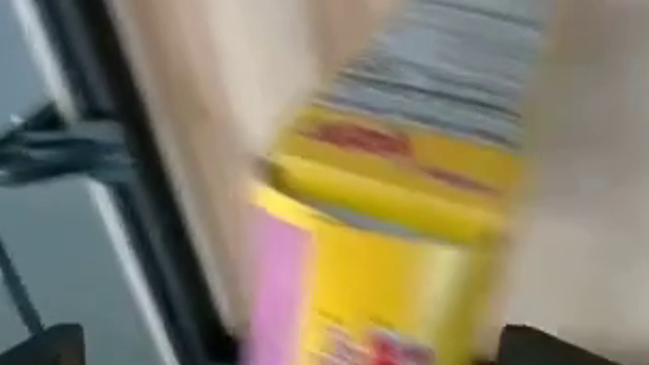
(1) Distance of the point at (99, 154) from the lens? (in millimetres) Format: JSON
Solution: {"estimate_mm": 250}
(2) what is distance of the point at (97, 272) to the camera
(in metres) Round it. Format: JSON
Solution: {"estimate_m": 1.72}
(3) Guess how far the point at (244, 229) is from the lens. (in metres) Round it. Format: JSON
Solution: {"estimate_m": 0.28}
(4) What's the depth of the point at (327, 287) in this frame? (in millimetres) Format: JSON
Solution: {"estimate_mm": 117}
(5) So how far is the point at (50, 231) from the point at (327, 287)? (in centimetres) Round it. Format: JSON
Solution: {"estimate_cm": 173}
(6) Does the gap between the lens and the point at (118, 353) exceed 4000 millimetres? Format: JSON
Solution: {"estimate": false}
